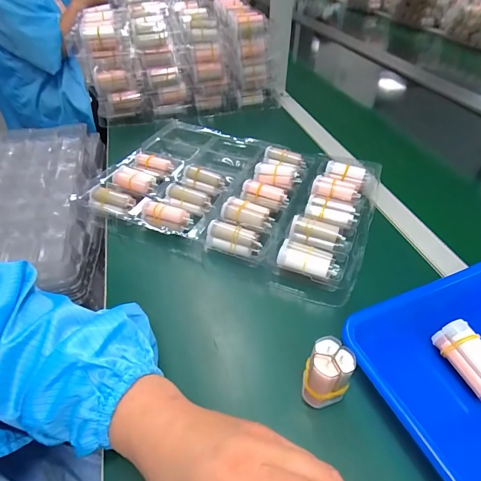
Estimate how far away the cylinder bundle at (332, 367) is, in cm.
28.7
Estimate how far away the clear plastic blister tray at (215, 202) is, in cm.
52.0
